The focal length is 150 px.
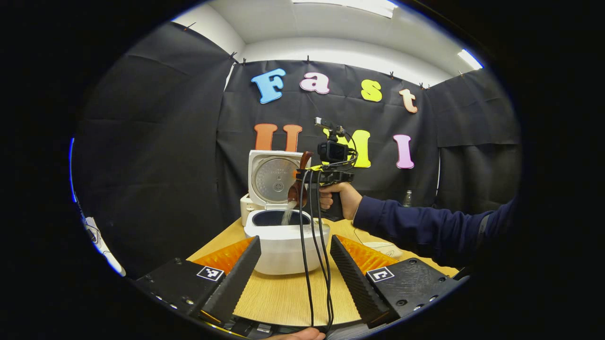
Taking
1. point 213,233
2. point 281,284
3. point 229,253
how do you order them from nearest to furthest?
point 229,253
point 281,284
point 213,233

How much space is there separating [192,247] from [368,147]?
52.08 inches

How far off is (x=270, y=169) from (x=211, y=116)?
645 millimetres

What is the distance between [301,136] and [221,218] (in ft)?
2.698

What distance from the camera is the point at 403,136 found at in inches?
34.25

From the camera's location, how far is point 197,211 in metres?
0.696

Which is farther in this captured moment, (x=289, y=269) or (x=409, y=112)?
(x=409, y=112)

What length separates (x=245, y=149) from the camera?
0.879 m

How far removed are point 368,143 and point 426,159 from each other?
18.85 inches

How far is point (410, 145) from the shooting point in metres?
0.860

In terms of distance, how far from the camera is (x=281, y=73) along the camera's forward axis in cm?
87.3

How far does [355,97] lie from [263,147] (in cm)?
76.1

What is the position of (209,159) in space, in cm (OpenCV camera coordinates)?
(-56.4, -9.0, 79.3)

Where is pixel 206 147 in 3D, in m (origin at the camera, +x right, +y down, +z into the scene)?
(-0.570, -0.171, 0.756)

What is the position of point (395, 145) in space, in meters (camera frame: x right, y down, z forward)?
(0.643, -0.217, 0.881)

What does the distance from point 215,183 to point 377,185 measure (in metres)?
1.040

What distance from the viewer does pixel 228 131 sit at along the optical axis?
0.856m

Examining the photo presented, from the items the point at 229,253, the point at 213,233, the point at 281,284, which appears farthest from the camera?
the point at 213,233

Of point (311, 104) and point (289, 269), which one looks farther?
point (311, 104)

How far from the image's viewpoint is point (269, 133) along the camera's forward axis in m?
0.902

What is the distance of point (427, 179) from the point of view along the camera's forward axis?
2.632 ft

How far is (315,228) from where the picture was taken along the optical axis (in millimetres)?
340
